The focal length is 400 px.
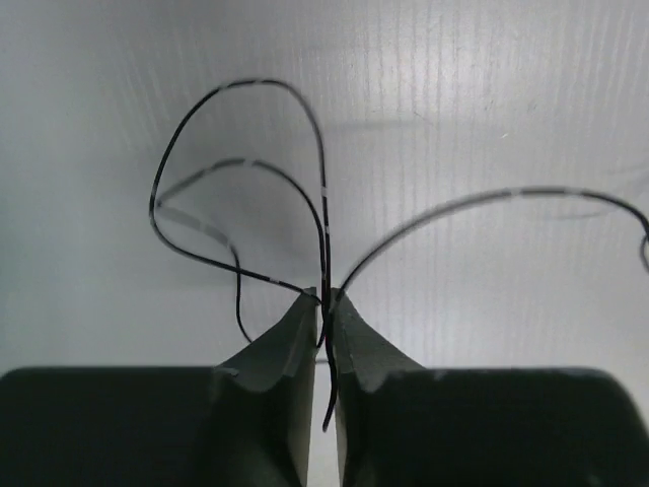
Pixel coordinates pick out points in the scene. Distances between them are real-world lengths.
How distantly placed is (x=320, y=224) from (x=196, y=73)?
0.067m

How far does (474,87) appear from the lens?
0.133m

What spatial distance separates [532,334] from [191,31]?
0.604ft

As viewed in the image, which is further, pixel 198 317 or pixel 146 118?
pixel 198 317

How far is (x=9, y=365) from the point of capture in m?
0.178

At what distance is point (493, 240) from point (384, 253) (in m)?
0.044

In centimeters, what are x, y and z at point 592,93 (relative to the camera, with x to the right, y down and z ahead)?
(9.2, -5.4, 13.5)

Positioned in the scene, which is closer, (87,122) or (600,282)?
(87,122)

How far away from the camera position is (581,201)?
0.153 m

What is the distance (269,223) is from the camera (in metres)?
0.152

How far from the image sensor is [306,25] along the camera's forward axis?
4.85 inches

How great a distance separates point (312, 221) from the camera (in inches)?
6.00

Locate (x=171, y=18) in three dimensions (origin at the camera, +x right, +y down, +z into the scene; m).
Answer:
(-0.048, -0.071, 0.121)

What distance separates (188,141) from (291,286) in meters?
0.068

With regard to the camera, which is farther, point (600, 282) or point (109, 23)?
point (600, 282)

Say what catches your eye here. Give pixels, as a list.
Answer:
- black cable (322, 193)

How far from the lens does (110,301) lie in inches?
6.49

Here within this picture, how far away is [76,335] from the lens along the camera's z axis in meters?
0.172
